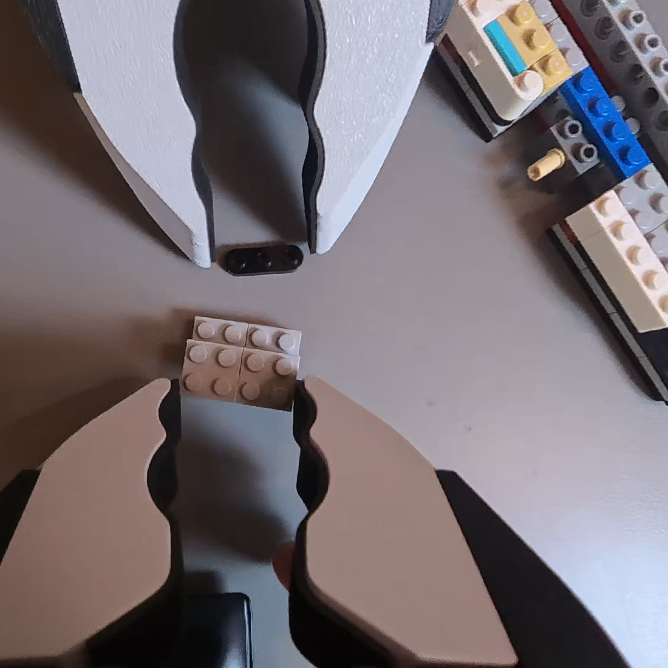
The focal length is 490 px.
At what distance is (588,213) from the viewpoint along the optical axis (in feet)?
0.525

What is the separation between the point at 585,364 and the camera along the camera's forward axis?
173 mm

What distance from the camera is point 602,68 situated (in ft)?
0.612

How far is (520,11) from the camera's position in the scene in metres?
0.161

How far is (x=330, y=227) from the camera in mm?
144

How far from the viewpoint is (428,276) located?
0.549ft

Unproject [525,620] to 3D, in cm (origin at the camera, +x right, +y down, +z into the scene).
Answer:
(2.6, 4.0, 6.8)

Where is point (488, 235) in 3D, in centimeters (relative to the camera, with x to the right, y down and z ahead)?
(4.5, -2.8, 17.3)

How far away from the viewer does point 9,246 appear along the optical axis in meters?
0.142

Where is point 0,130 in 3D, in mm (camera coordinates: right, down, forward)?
(-105, -63, 148)

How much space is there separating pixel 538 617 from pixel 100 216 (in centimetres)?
15.0

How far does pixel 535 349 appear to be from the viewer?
170mm

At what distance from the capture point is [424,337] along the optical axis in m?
0.164
